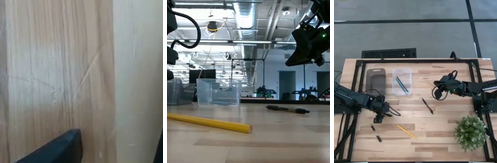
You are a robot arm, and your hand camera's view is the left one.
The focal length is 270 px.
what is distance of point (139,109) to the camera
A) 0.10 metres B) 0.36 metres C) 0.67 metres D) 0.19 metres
A
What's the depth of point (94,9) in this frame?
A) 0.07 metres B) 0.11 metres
B
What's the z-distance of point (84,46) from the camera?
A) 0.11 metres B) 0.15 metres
A
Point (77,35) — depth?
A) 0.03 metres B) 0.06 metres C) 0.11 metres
C
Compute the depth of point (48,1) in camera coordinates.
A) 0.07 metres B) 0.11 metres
B
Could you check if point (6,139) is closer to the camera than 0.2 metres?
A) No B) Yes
B
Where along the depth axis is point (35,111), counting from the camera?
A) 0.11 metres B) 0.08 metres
A
